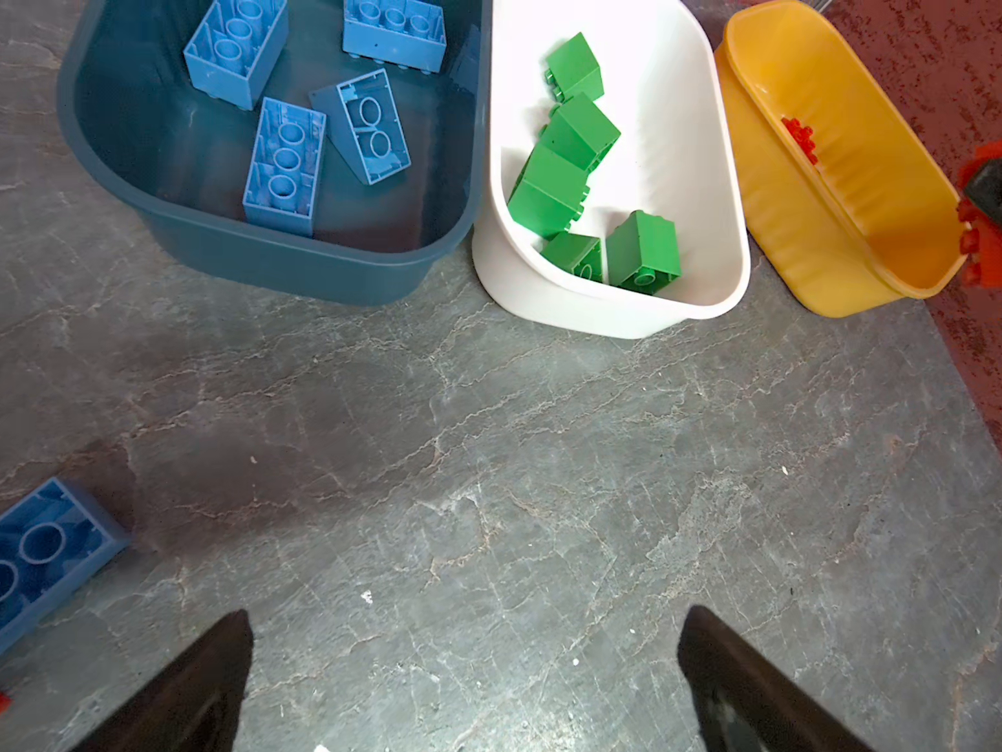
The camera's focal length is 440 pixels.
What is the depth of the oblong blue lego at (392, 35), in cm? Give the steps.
Physical size: about 6.4 cm
Edge pixels: (343, 35), (445, 37)
Size in the image = sqrt((445 - 343)^2 + (37 - 35)^2) = 102 px
Depth = focal length * physical size / size in the image = 440 * 6.4 / 102 = 27.6 cm
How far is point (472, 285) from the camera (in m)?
0.270
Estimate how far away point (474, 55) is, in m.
0.241
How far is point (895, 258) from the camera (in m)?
0.389
